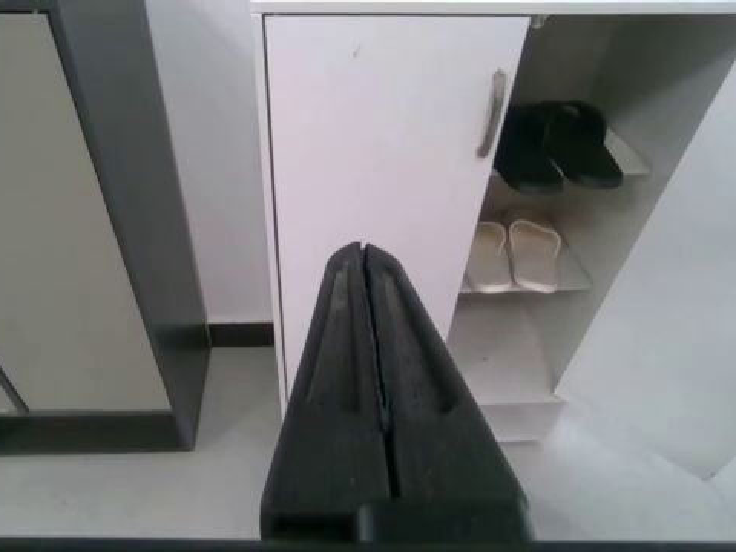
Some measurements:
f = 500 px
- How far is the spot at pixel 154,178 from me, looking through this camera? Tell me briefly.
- Close to 69.1 centimeters.
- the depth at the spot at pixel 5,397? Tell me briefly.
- 72.9 centimeters or so.
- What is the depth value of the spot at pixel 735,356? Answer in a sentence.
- The camera is 67.7 centimeters from the spot at pixel 735,356.
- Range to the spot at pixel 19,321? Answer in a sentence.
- It's about 63.3 centimeters away.
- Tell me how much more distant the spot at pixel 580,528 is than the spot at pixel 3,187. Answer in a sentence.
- I'd say 36.3 centimeters.
